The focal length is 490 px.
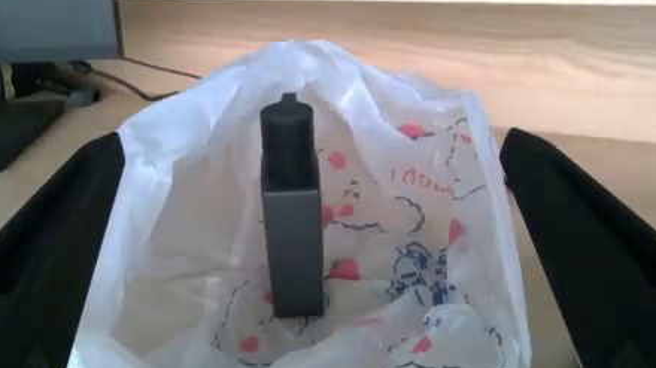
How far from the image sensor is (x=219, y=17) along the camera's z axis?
57.0cm

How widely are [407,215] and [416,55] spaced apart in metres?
0.223

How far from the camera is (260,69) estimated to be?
0.324 metres

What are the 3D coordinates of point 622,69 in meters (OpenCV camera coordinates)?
(0.279, -0.110, 0.484)

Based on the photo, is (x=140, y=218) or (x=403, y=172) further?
(x=403, y=172)

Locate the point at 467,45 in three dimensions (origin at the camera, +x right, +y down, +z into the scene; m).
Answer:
(0.143, -0.144, 0.512)

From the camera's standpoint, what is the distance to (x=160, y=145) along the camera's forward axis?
26.0 cm

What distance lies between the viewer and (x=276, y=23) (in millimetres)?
555

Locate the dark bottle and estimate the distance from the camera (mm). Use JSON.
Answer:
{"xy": [291, 218], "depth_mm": 273}

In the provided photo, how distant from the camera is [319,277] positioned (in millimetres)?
297

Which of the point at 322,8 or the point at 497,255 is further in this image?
the point at 322,8

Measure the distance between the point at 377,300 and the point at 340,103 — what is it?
0.145m

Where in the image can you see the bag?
(431, 331)

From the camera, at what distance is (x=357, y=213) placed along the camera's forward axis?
40.4 centimetres

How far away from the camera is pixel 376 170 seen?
1.300ft

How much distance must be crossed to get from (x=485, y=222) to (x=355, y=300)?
0.348 feet

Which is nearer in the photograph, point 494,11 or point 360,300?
point 360,300

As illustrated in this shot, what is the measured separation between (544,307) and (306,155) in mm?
190

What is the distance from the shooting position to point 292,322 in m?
0.313
